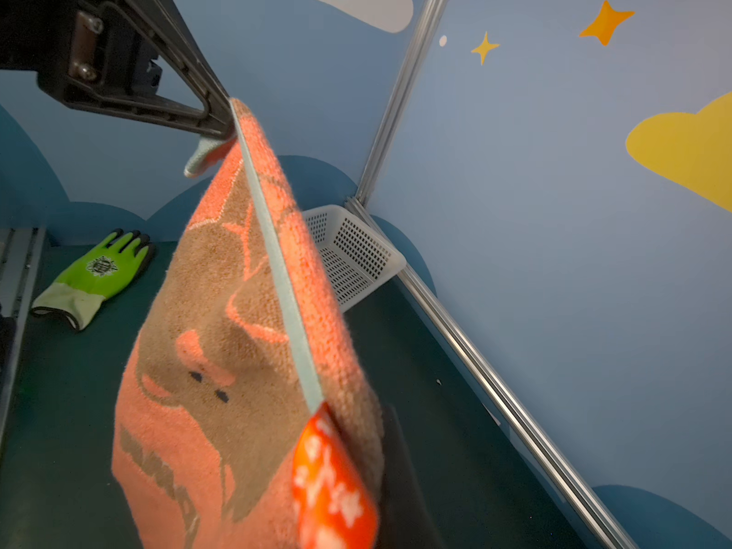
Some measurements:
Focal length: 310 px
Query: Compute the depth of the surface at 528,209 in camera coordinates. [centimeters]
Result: The surface at 528,209 sits about 57.3 centimeters away.
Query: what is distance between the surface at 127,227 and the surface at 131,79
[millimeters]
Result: roughly 684 millimeters
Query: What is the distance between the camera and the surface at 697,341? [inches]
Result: Roughly 16.6 inches from the viewpoint.
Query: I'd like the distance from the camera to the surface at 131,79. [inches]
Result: It's about 5.7 inches away.
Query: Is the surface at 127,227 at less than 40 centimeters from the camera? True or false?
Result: false
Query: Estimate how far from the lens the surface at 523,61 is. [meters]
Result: 0.546 meters from the camera.
